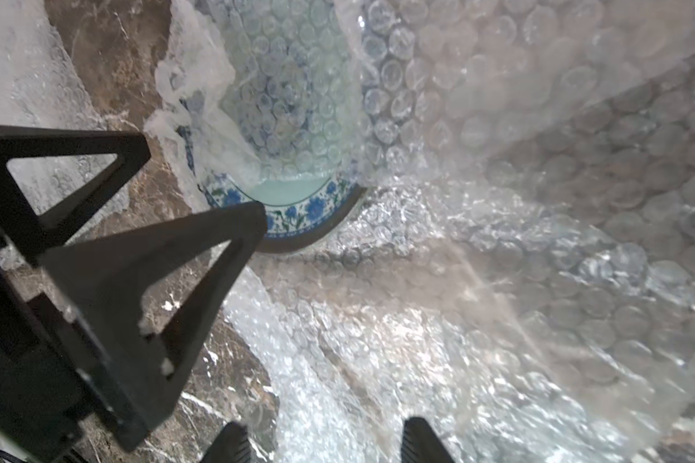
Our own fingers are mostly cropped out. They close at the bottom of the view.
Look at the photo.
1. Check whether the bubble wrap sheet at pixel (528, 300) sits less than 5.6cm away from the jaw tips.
No
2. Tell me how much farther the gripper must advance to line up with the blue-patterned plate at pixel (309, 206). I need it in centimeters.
Approx. 11.9cm.
